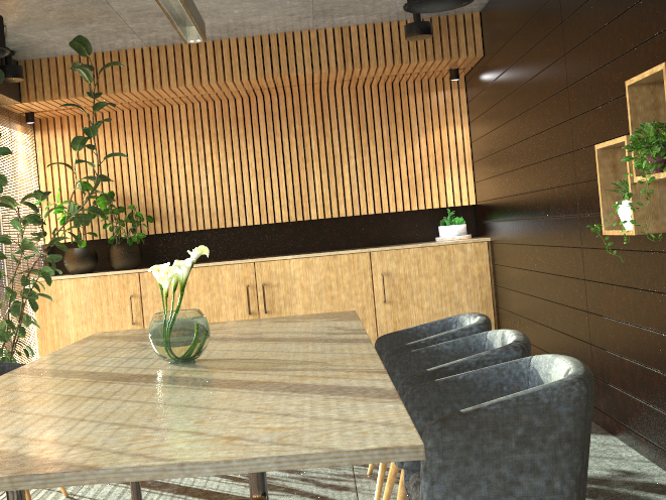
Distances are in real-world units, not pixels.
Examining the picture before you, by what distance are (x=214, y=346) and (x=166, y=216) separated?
545cm

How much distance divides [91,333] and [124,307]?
45 cm

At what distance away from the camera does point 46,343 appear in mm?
9376

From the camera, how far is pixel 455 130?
10042 millimetres

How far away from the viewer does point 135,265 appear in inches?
378

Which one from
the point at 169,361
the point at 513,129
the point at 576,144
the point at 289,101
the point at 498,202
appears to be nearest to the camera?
the point at 169,361

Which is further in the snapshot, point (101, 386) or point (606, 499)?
point (606, 499)

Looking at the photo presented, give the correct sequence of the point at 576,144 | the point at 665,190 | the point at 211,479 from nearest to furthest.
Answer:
the point at 665,190, the point at 211,479, the point at 576,144

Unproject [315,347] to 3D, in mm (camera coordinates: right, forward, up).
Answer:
(-85, 4365, -474)

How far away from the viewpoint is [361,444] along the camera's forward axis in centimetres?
232

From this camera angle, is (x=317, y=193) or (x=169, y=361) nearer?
(x=169, y=361)

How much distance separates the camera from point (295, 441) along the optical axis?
241 centimetres

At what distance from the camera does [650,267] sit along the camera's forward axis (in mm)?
5028

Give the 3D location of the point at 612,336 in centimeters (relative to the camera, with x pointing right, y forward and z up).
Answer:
(175, 579, -54)

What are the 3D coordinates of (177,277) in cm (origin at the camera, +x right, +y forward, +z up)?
(-74, 424, -13)

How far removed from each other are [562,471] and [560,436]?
0.12m

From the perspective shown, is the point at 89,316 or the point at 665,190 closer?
the point at 665,190

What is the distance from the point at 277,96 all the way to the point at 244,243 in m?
1.72

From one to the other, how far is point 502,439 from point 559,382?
27cm

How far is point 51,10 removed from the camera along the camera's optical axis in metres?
7.14

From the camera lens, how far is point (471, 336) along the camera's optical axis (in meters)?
4.51

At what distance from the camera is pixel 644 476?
16.5ft

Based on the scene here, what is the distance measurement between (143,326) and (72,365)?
16.5 ft
